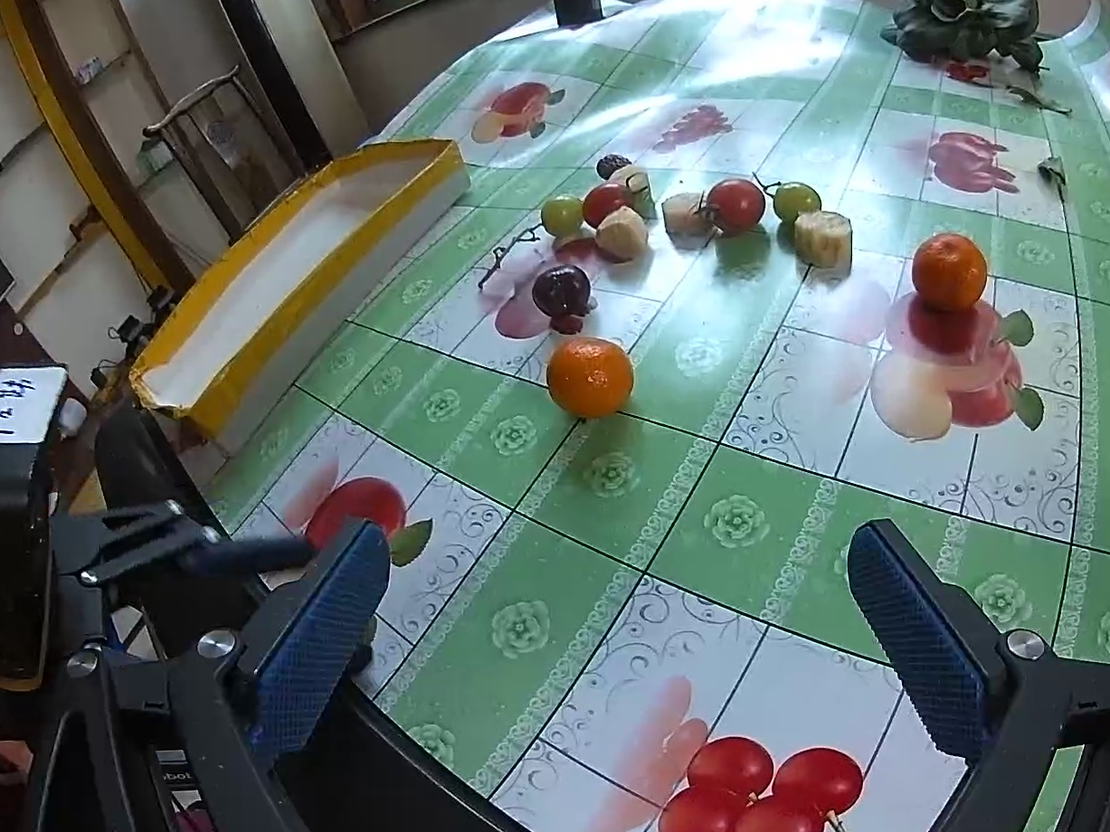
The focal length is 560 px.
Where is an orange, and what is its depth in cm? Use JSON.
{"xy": [592, 375], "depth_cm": 21.5}
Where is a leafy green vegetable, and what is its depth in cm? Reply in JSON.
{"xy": [963, 13], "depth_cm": 36.9}
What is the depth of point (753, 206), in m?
0.280
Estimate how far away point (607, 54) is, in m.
0.509
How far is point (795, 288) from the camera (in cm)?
25.7
